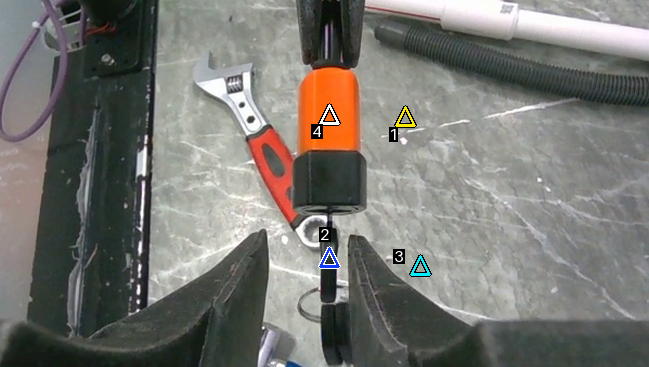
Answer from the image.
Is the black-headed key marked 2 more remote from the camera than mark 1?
No.
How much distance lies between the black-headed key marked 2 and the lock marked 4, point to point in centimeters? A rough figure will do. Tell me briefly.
Around 5 cm.
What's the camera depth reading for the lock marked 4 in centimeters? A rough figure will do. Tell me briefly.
Depth: 14 cm.
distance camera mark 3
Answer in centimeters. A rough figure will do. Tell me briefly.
39 cm from the camera.
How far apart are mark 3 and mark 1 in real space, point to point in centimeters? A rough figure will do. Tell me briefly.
Close to 14 cm.
